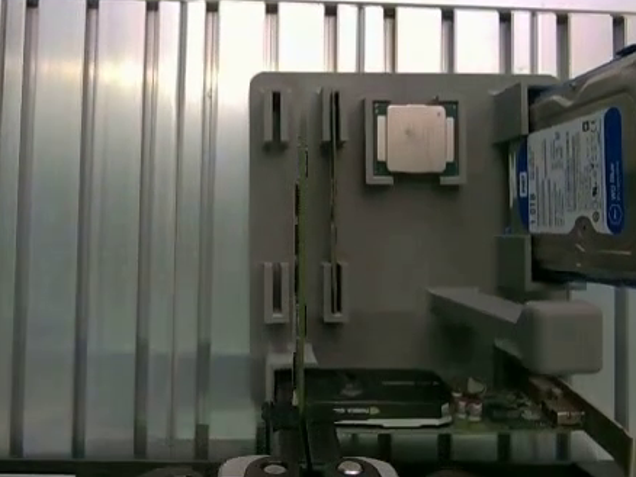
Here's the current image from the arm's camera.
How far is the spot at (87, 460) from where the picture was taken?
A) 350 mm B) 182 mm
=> A
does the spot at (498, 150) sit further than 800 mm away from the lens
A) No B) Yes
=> A
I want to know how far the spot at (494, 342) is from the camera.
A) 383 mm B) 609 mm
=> A
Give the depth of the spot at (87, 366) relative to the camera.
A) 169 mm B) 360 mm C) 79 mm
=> B
